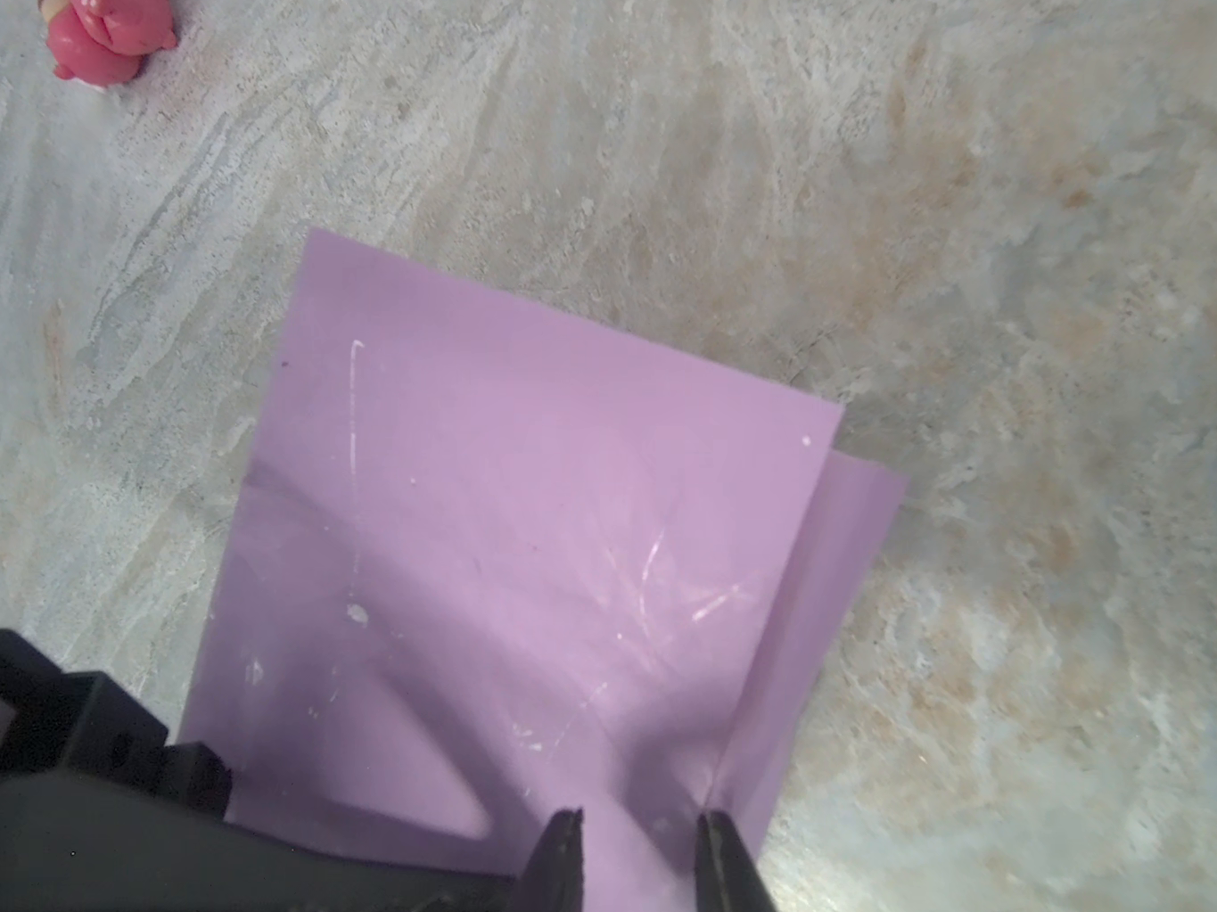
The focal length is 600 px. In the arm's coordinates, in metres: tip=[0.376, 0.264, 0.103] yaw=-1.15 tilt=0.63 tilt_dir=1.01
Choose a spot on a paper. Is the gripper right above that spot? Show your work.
Paper: pixel (527, 494)
Where the gripper would land: (649, 828)
Error right in the image ≈ -0.019 m
Error up in the image ≈ 0.052 m
Image right, in the arm's axes = (cos(yaw), sin(yaw)) = (cos(-1.15), sin(-1.15)) = (0.408, -0.913)
Image up, in the arm's axes = (-sin(yaw), cos(yaw)) = (0.913, 0.408)
Move = error right × image right + error up × image up = -0.019 × (0.408, -0.913) + 0.052 × (0.913, 0.408) = (0.040, 0.039) m
Goal = tip + move = (0.376, 0.264) + (0.040, 0.039) = (0.416, 0.303) m
Length of the move = √(0.040² + 0.039²) = 0.056 m
Lined up (within 0.02 m)? 0.056 ≥ 0.02, so no
